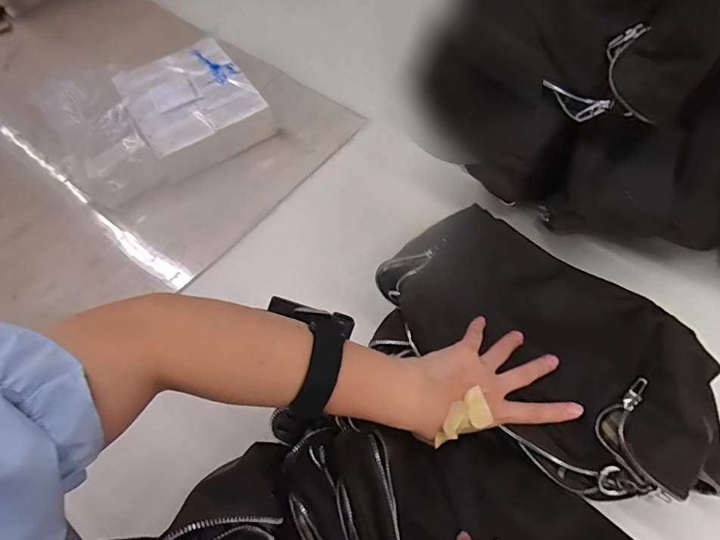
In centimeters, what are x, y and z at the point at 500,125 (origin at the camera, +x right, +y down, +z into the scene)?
(15.7, -16.2, 52.1)

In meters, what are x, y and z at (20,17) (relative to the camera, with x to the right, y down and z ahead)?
(-0.623, -0.463, 0.853)

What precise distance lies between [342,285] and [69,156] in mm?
432

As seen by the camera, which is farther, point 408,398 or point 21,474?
point 408,398

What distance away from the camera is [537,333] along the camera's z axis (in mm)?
458

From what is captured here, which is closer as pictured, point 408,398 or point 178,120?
point 408,398

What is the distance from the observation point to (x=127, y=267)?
61.9 cm

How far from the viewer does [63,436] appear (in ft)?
0.73

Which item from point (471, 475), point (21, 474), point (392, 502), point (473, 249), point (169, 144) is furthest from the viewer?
point (169, 144)

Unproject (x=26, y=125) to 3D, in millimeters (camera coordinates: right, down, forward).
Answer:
(-552, -240, 771)

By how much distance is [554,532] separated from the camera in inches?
15.04

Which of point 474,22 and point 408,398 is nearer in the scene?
point 408,398

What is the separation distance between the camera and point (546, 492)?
403mm

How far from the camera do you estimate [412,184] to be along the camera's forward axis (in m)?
0.68

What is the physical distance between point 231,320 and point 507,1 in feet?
1.38

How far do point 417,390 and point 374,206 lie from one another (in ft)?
1.24

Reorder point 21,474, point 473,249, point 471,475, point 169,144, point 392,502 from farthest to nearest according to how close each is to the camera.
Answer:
point 169,144, point 473,249, point 471,475, point 392,502, point 21,474

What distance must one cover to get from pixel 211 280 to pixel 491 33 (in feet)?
1.43

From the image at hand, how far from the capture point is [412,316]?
0.45m

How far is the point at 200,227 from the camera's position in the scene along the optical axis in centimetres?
62.2

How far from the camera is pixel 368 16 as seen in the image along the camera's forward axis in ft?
3.50

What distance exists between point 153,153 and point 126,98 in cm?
11.3

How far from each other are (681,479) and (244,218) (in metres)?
0.55
